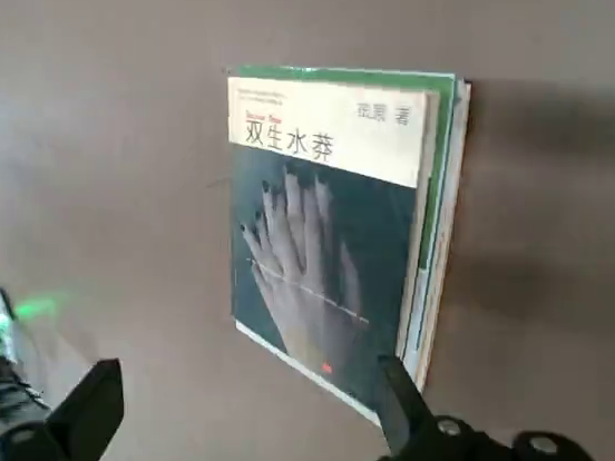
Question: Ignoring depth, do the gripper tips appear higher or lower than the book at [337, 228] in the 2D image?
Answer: The gripper tips are lower in the 2D image.

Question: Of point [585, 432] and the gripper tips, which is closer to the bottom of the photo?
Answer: Point [585, 432] is closer to the bottom edge than the gripper tips.

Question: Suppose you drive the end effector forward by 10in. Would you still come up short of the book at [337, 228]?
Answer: nope

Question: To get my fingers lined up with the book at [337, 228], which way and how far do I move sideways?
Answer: From here, 48mm right.

